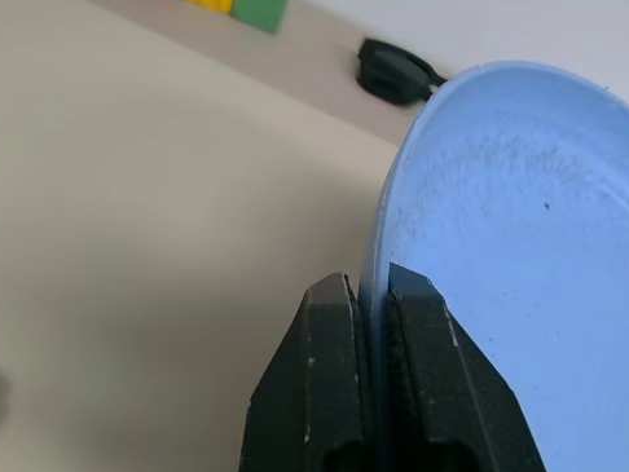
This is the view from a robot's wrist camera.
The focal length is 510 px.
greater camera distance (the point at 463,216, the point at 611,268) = the point at 611,268
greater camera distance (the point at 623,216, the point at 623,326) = the point at 623,216
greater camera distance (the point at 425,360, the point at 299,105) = the point at 299,105
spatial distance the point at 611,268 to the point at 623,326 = 21 mm
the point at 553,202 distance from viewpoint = 168 mm
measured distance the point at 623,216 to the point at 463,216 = 86 mm
